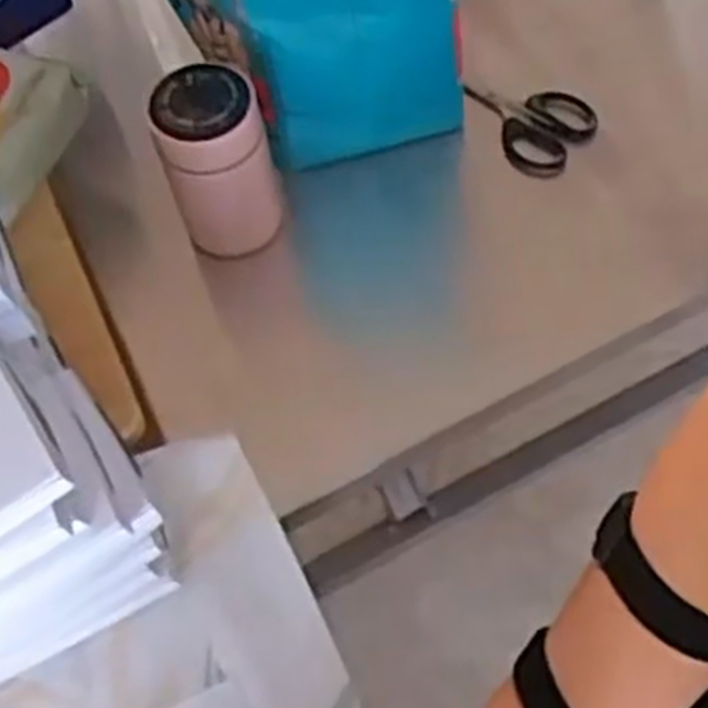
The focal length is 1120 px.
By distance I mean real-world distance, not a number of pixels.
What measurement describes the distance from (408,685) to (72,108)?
646 millimetres

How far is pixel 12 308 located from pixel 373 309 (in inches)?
14.93

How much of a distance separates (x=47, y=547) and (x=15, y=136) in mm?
294

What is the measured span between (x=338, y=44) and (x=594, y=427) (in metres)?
0.405

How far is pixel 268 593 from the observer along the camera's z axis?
1.937ft

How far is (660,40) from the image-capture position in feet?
2.742

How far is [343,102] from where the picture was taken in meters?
0.733

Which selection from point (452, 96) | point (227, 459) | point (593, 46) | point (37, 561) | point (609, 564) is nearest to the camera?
point (609, 564)

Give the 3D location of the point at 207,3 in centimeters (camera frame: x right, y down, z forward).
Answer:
(-8.9, -21.4, 67.4)

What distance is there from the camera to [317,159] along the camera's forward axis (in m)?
0.777

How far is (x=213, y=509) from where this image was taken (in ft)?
2.029

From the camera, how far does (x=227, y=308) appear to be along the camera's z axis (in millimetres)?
808

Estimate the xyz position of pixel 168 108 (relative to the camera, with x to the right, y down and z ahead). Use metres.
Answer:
(-0.109, -0.144, 0.657)

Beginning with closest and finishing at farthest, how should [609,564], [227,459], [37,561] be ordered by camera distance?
[609,564] → [37,561] → [227,459]

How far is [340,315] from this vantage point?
844 mm

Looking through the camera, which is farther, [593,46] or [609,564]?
[593,46]

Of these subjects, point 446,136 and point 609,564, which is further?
point 446,136

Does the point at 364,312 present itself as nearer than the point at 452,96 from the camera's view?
No

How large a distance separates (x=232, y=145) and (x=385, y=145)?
15.8 centimetres

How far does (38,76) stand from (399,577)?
2.001ft

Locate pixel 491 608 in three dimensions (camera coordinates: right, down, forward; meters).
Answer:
(0.135, 0.245, 1.126)

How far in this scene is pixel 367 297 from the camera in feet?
2.767

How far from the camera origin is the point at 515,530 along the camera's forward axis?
1.119 m
